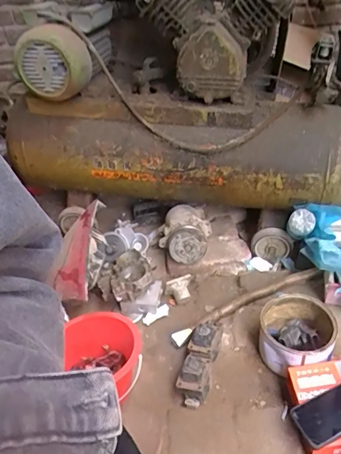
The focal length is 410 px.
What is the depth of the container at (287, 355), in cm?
85.5
